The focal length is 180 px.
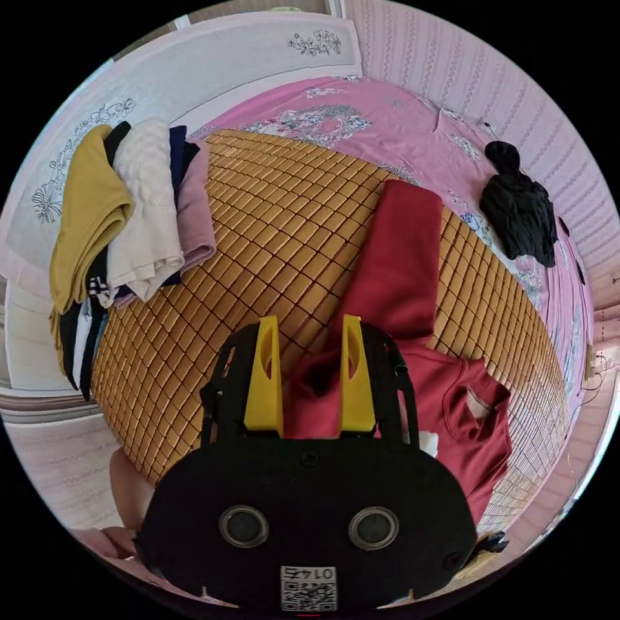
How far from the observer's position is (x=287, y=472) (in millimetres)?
40

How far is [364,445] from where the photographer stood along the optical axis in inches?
1.83

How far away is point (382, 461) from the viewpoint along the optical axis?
1.63 inches

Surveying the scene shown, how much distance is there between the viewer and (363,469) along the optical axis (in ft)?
0.131
